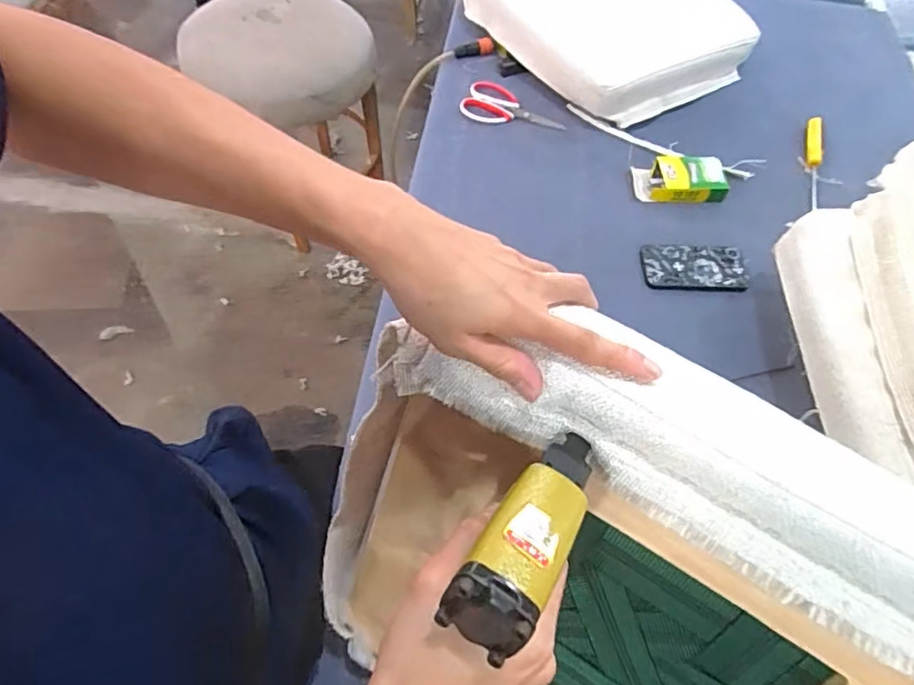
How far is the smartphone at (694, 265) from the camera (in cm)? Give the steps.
Opposite edges: (640, 267), (747, 270)
Physical size across the view: about 16.6 cm
Apparent size = sqrt((747 - 640)^2 + (270 - 267)^2) = 107 px
Focal length: about 590 px
Depth = focal length * physical size / apparent size = 590 * 16.6 / 107 = 91.5 cm
